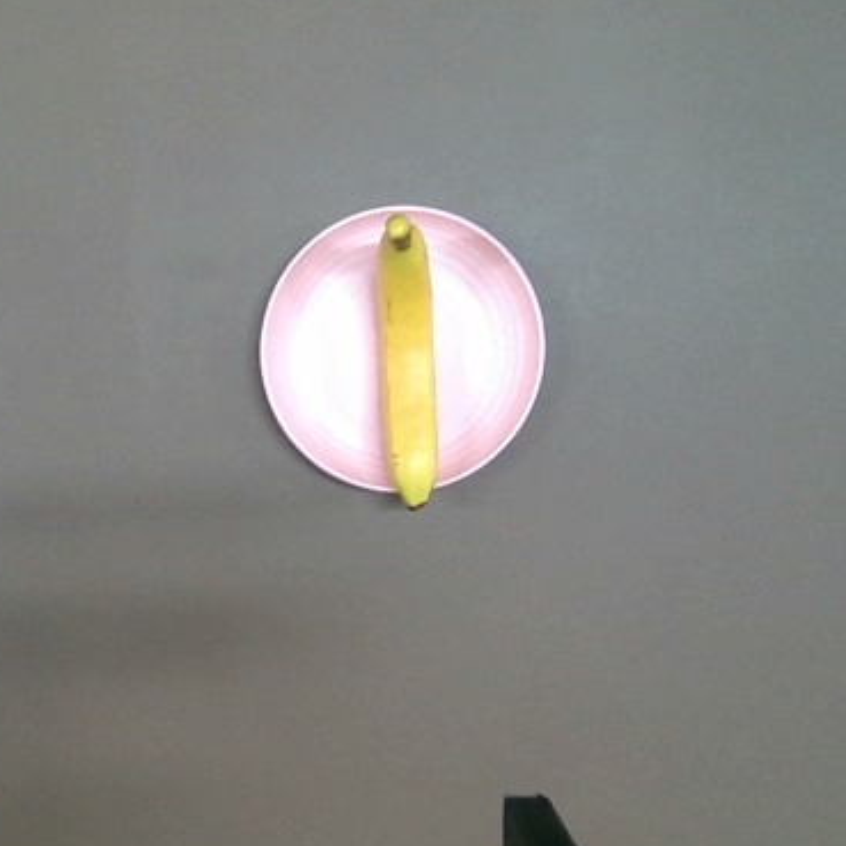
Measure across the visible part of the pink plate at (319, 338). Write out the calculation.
Actual size ≈ 19.5 cm
Edges: (262, 349), (544, 349)
Apparent size = 544 − 262 = 282 px
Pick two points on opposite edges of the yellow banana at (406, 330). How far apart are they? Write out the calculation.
Actual size ≈ 19.5 cm
Edges: (402, 216), (413, 507)
Apparent size = √((413 − 402)² + (507 − 216)²) = 291 px
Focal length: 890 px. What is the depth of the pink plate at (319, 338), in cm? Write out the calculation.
Distance = focal length × actual size ÷ apparent size = 890 × 19.5 ÷ 282 = 61.5 cm
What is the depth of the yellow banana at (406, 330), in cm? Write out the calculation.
Distance = focal length × actual size ÷ apparent size = 890 × 19.5 ÷ 291 = 59.6 cm
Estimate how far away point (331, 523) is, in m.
0.66
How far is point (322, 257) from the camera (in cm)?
61.2
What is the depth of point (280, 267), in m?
0.63
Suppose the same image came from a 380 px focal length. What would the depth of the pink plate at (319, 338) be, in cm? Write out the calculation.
Distance = focal length × actual size ÷ apparent size = 380 × 19.5 ÷ 282 = 26.3 cm
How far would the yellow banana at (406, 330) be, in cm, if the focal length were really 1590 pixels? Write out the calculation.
Distance = focal length × actual size ÷ apparent size = 1590 × 19.5 ÷ 291 = 106.5 cm
